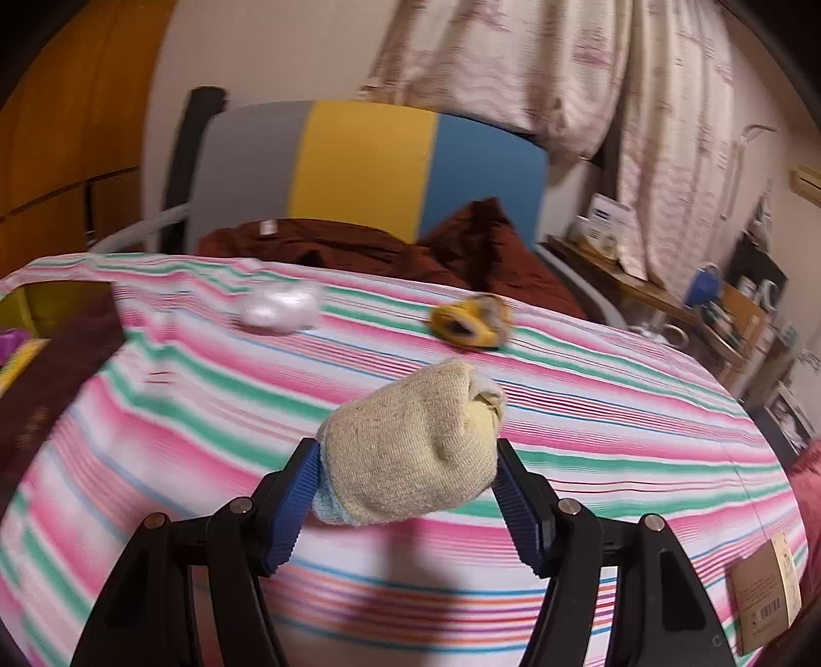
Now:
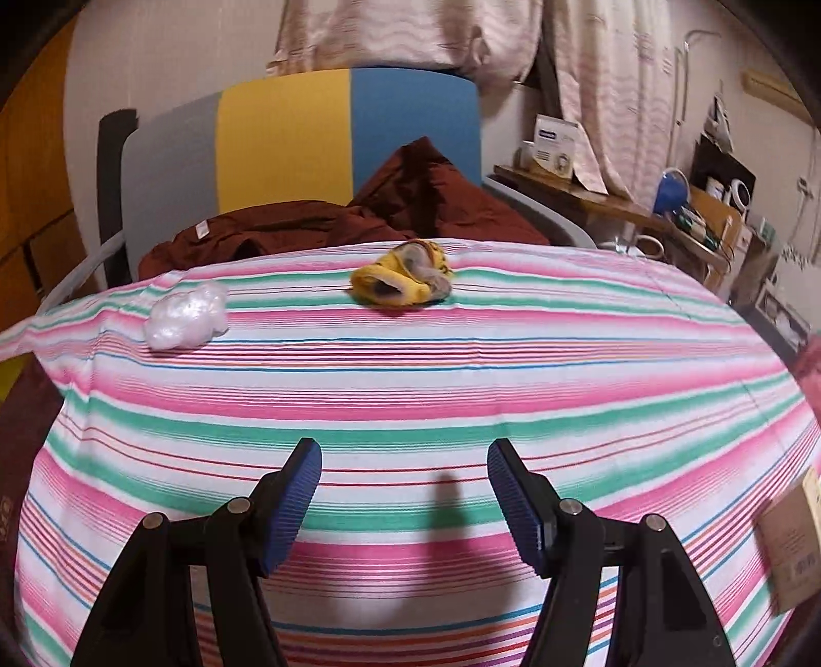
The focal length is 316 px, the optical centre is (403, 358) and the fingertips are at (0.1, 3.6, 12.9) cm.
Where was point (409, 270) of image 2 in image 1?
[482, 318]
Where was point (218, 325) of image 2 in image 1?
[311, 320]
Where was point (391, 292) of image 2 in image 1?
[462, 333]
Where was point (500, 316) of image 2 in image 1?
[543, 372]
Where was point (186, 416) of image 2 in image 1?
[271, 388]
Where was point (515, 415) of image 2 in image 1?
[546, 448]
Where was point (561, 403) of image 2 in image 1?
[582, 447]
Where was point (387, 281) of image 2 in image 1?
[462, 323]
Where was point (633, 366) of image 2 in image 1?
[643, 431]
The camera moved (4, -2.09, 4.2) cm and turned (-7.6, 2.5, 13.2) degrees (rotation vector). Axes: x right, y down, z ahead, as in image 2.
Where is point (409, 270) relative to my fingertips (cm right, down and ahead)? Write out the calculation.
Same point in image 1: (482, 318)
Lens distortion: small
With the camera's turn undone = (482, 318) rotated by (7.6, -2.5, -13.2) degrees = (453, 259)
Parallax in x = 453 - 409 = 44 px
Pixels from centre = 453 - 403 = 50 px
Depth = (focal length × move right - pixels from centre × move ahead) / parallax = (316 × 4 - 50 × 4.2) / 44 = (1264 - 210) / 44 = 1054 / 44 = 24.0 cm
Right of the camera ≈ 0.5 cm
Down from the camera ≈ -6.8 cm
Offset = (right, down, depth) - fingertips = (0.5, -6.8, 24.0) - (0.1, 3.6, 12.9) = (0.4, -10.4, 11.1) cm
Between the fingers? no
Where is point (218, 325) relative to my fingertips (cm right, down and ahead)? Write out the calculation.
Same point in image 1: (311, 320)
Lens distortion: too large to triangulate
Depth by eye ≈ 21.0 cm
Right of the camera ≈ -14.0 cm
Down from the camera ≈ -2.5 cm
Offset = (right, down, depth) - fingertips = (-14.0, -2.5, 21.0) - (0.1, 3.6, 12.9) = (-14.1, -6.1, 8.1) cm
Between the fingers? no
